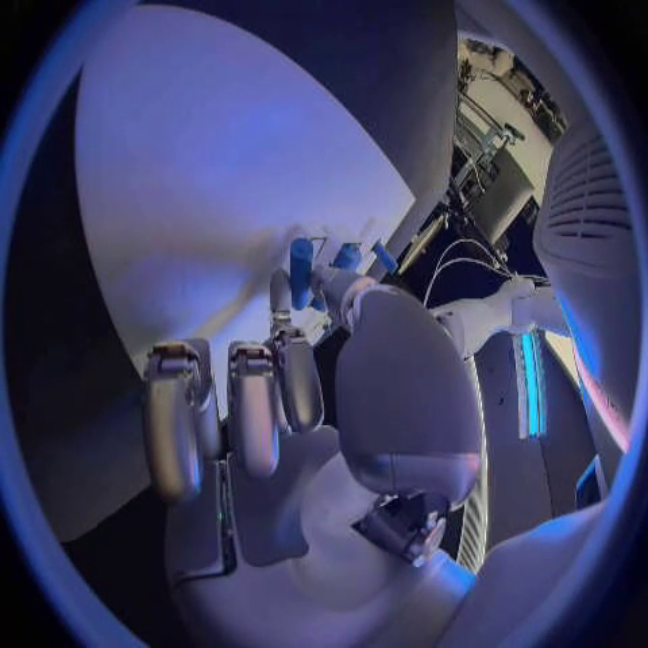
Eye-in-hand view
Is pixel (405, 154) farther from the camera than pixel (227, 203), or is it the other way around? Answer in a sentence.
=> Pixel (405, 154), it's more distant.
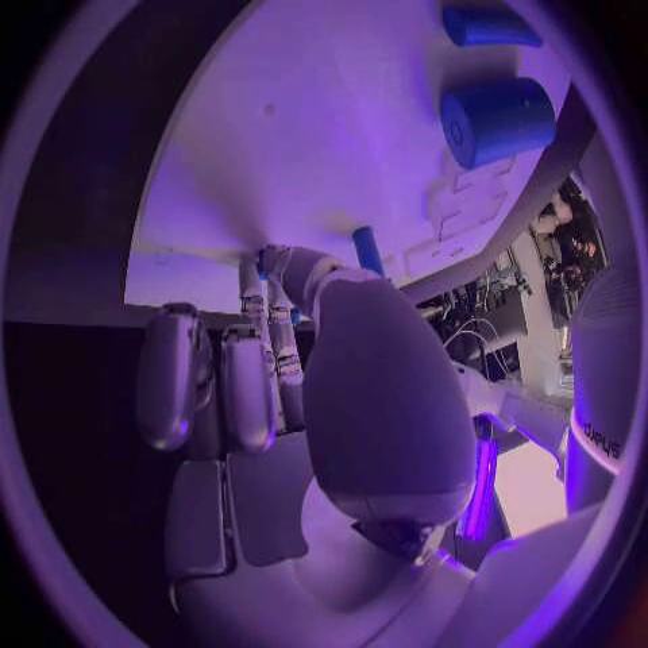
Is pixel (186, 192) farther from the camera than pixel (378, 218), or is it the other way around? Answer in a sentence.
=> Pixel (378, 218), it's more distant.
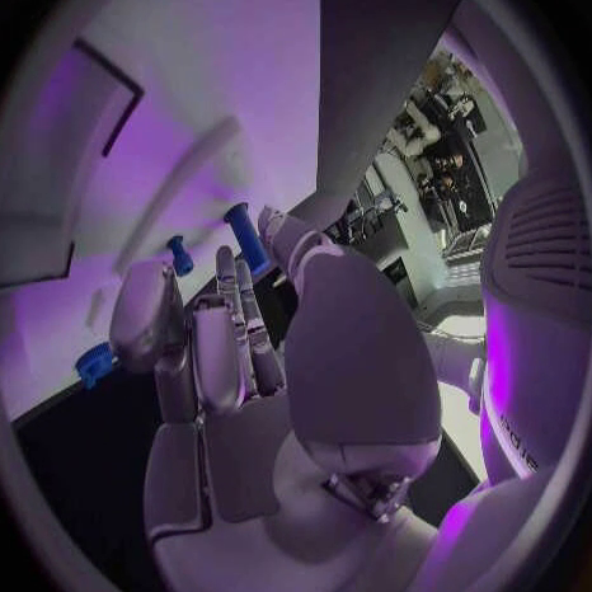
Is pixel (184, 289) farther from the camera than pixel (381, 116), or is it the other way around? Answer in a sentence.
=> Pixel (184, 289), it's more distant.
